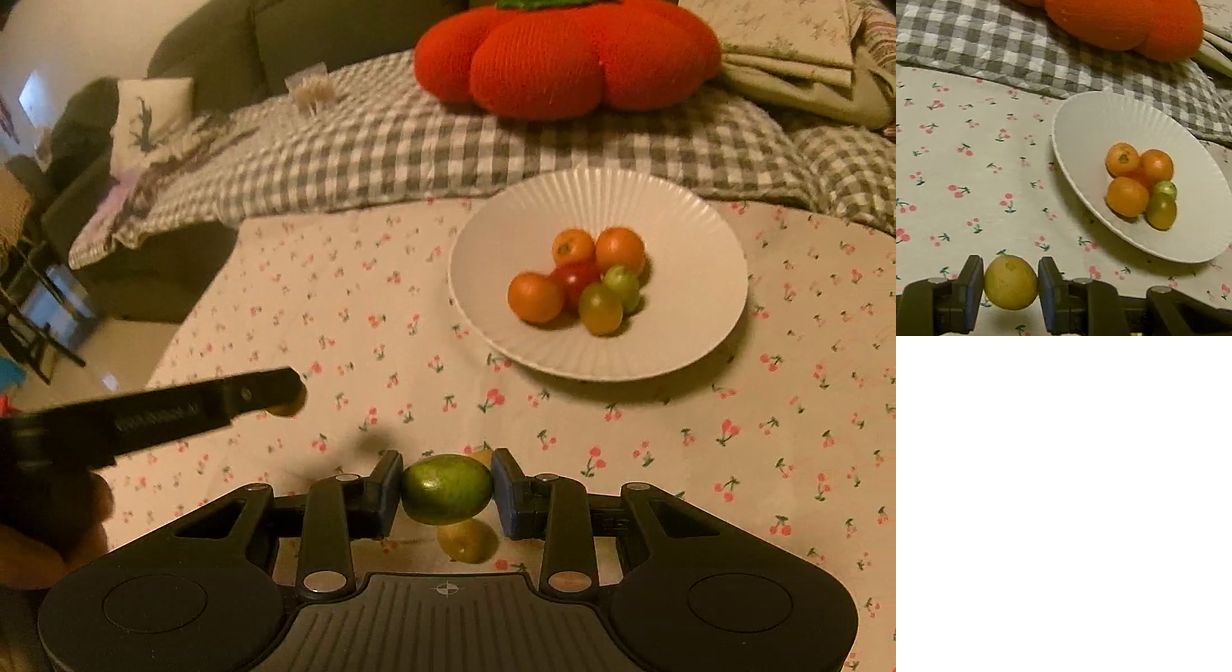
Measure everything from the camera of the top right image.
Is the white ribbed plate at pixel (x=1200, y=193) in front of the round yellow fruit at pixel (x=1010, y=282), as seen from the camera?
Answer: No
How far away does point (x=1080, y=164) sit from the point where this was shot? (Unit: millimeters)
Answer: About 335 mm from the camera.
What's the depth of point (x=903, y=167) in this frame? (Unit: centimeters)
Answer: Around 28.0 cm.
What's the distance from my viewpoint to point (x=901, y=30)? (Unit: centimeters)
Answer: 35.2 cm or so.
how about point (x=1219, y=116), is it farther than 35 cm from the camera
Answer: Yes
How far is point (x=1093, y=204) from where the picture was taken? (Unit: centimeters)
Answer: Approximately 28.8 cm.
